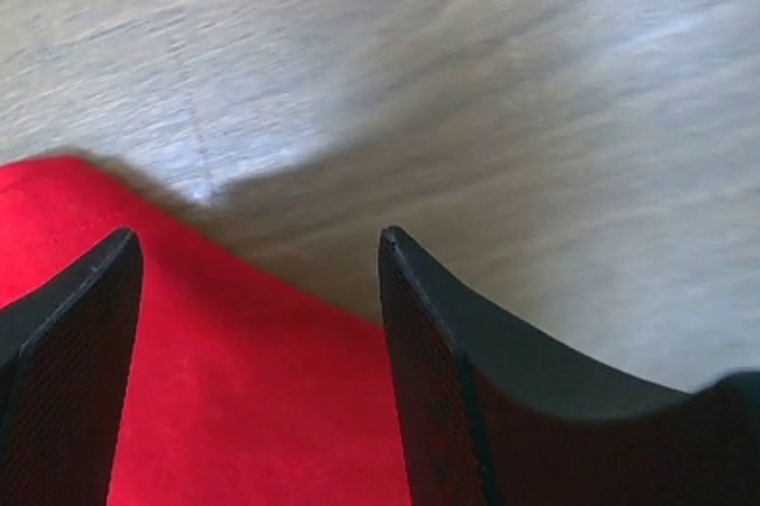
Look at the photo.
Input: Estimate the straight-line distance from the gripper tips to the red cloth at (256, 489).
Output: 0.063 m.
